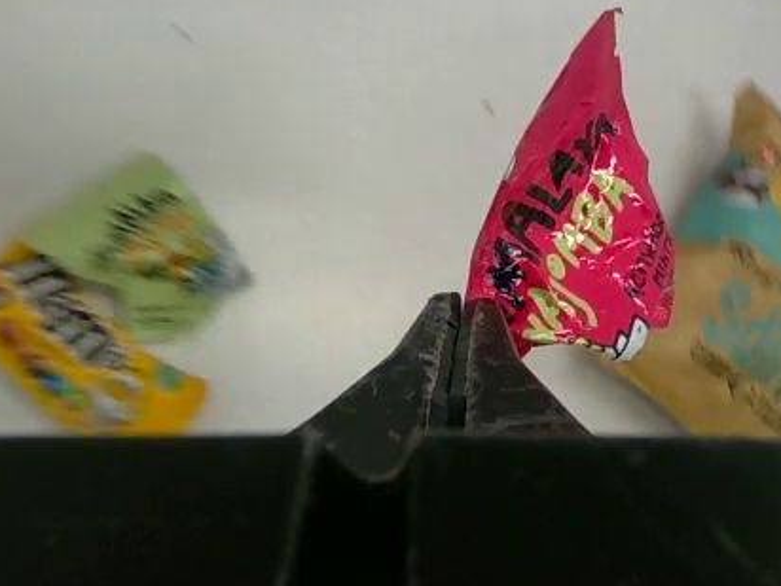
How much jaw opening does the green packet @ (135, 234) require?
About 8.8 centimeters.
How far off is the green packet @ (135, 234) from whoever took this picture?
Approximately 37.0 centimeters.
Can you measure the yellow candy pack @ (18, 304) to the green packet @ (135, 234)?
Close to 6.0 centimeters.
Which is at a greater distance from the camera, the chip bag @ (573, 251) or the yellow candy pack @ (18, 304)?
The farther one is the yellow candy pack.
